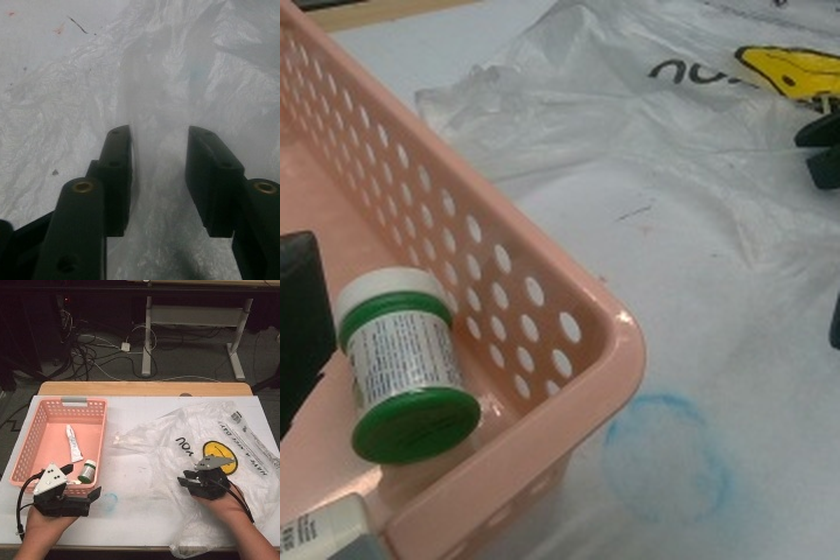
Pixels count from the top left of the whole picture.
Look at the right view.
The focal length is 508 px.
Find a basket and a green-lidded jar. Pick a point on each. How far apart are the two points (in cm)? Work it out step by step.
Basket: at (530, 269), depth ≈ 13.5 cm
Green-lidded jar: at (400, 360), depth ≈ 15.5 cm
Offset across the image ≈ 4.9 cm
Depth offset = 15.5 - 13.5 = 2.0 cm
Distance = √(offset across the image² + depth offset²) = √(4.9² + 2.0²) = 5.3 cm
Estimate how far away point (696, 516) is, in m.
0.168
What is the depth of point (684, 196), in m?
0.284
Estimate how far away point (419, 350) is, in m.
0.158
